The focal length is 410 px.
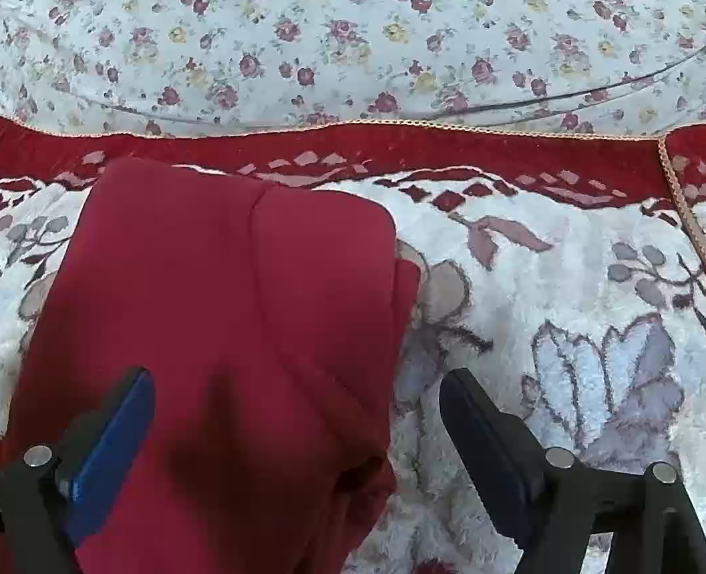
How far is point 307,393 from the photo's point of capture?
0.15 meters

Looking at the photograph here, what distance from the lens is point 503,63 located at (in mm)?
386

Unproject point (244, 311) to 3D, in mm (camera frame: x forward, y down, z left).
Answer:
(173, 11, 47)

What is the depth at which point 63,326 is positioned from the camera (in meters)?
0.17

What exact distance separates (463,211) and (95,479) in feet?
1.00

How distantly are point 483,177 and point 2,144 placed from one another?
639 mm

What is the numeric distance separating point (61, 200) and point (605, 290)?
511 mm

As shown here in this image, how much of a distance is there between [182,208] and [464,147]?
1.011 ft

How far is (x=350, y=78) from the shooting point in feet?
1.35

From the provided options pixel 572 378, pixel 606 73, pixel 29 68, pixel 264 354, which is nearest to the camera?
pixel 264 354

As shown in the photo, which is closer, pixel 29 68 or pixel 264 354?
pixel 264 354

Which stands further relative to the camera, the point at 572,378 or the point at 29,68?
the point at 29,68

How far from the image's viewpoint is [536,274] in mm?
270

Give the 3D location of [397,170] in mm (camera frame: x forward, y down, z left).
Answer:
(373, -108, -43)

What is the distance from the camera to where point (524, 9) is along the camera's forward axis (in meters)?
0.36

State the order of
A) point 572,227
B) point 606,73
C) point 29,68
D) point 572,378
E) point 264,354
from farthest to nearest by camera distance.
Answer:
point 29,68, point 606,73, point 572,227, point 572,378, point 264,354

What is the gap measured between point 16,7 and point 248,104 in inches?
19.35

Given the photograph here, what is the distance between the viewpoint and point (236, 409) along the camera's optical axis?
0.488 ft

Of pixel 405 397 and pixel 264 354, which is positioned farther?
pixel 405 397

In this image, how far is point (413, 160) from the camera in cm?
38.6

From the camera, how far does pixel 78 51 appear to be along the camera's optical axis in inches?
16.04

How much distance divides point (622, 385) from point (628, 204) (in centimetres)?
22.1

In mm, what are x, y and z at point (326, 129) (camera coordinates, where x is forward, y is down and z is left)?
(432, -175, 27)
